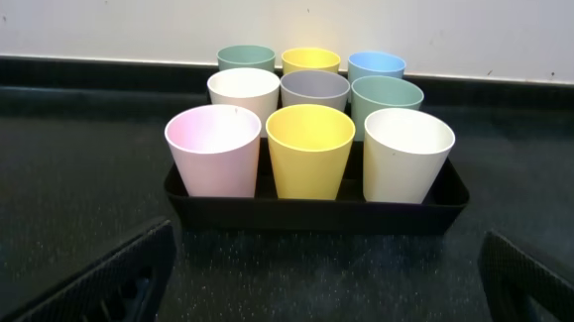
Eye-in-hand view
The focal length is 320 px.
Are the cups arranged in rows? Yes, they are lined up neatly in rows.
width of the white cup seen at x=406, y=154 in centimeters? 7.1 centimetres
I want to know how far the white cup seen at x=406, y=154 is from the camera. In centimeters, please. 25.9 centimetres
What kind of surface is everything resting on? A dark, speckled countertop
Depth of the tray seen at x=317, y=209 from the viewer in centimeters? 27.6 centimetres
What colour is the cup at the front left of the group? It is light pink.
